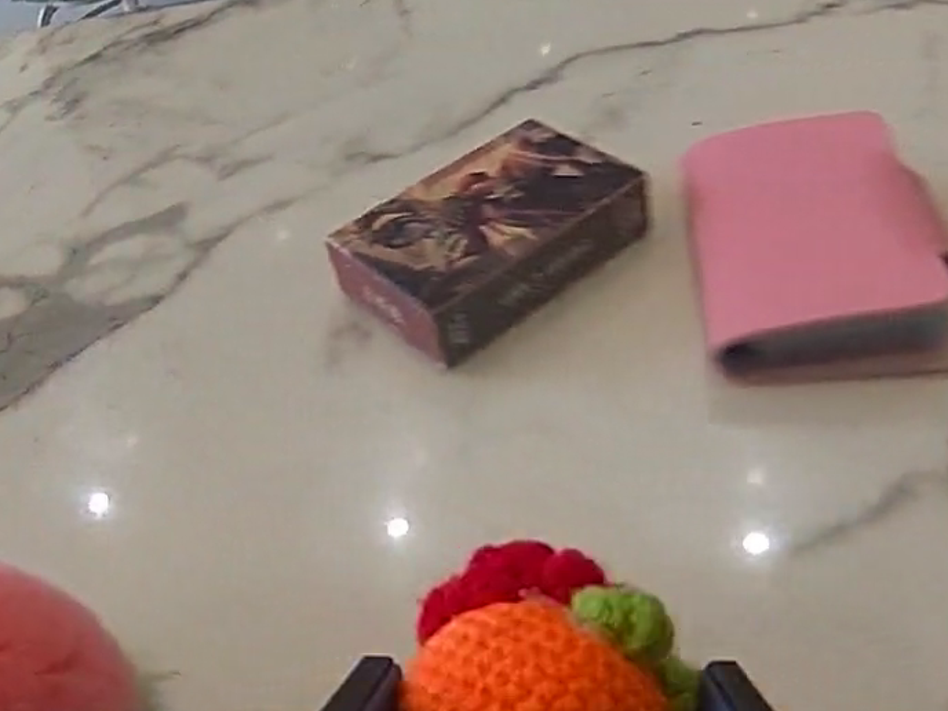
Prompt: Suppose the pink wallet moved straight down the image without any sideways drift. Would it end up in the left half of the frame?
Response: no

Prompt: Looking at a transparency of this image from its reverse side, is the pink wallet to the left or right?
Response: left

